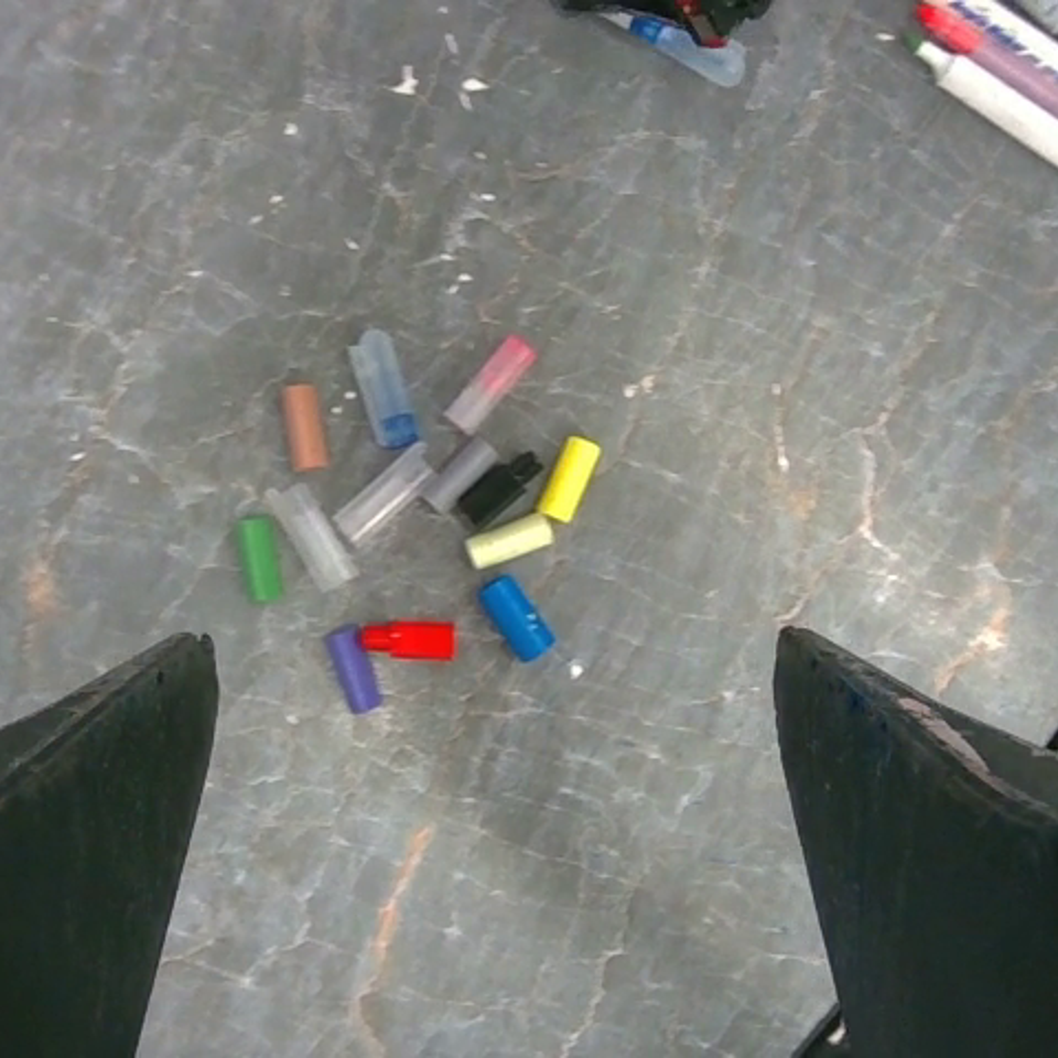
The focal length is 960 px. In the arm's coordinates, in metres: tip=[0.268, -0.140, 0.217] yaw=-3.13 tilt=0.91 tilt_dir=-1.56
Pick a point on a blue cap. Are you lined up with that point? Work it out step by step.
Blue cap: pixel (505, 605)
Spot straight below the gripper: (494, 596)
Error right in the image: about 0.004 m
Error up in the image: about -0.003 m
Image right, in the arm's axes = (cos(yaw), sin(yaw)) = (cos(-3.13), sin(-3.13)) = (-1.000, -0.012)
Image up, in the arm's axes = (-sin(yaw), cos(yaw)) = (0.012, -1.000)
Move = error right * image right + error up * image up = 0.004 * (-1.000, -0.012) + (-0.003) * (0.012, -1.000) = (-0.004, 0.003) m
Goal = tip + move = (0.268, -0.140) + (-0.004, 0.003) = (0.264, -0.137) m
Length of the move = sqrt((-0.004)^2 + 0.003^2) = 0.005 m
Lined up (within 0.02 m)? 0.005 < 0.02, so yes
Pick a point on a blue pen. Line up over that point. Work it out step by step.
Blue pen: pixel (375, 358)
Spot straight below the gripper: (494, 596)
Error right in the image: about -0.043 m
Error up in the image: about 0.087 m
Image right, in the arm's axes = (cos(yaw), sin(yaw)) = (cos(-3.13), sin(-3.13)) = (-1.000, -0.012)
Image up, in the arm's axes = (-sin(yaw), cos(yaw)) = (0.012, -1.000)
Move = error right * image right + error up * image up = -0.043 * (-1.000, -0.012) + 0.087 * (0.012, -1.000) = (0.044, -0.086) m
Goal = tip + move = (0.268, -0.140) + (0.044, -0.086) = (0.312, -0.226) m
Length of the move = sqrt(0.044^2 + (-0.086)^2) = 0.097 m
Lined up to begin with (within 0.02 m)? 0.097 >= 0.02, so no
